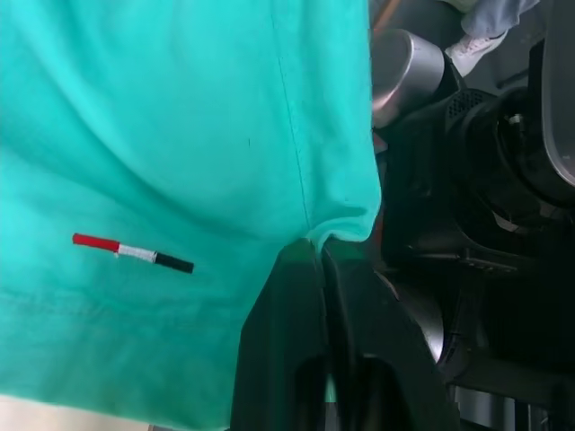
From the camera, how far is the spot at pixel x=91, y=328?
92mm.

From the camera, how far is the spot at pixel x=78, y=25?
102mm.

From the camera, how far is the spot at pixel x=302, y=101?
102mm.

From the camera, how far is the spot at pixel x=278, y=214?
104mm.

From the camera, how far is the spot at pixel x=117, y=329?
94mm.

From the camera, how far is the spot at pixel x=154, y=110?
104mm.

